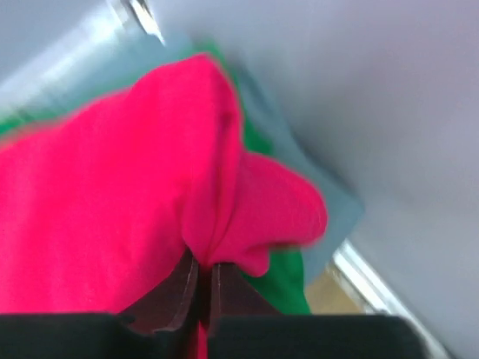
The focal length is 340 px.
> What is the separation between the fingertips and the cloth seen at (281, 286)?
roughly 7.5 centimetres
